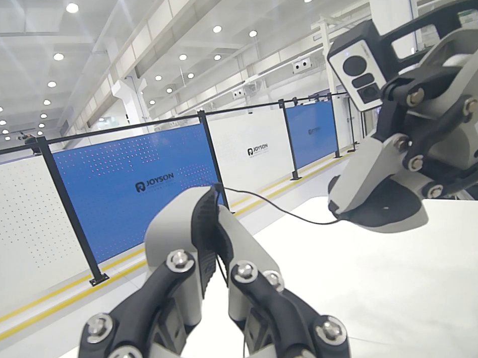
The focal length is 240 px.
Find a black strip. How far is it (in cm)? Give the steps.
Position in the image: (51, 164)
Edge pixels: (36, 139), (100, 282)
Apparent size = √((100 − 36)² + (282 − 139)²) = 157 px
True size ≈ 114.9 cm
Depth = focal length × true size / apparent size = 240 × 114.9 / 157 = 175.6 cm
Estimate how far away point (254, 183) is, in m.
3.010
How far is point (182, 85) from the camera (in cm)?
582.4
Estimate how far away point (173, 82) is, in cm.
581.0
